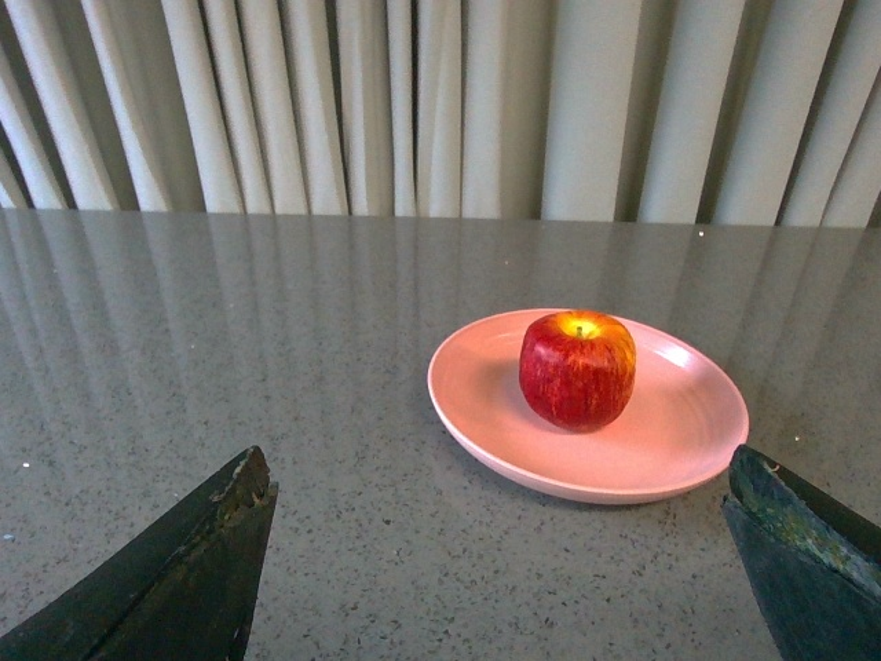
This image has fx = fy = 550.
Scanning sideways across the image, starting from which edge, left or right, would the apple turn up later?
Left
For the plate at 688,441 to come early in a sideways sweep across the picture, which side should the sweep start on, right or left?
Right
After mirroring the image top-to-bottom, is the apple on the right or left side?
Right
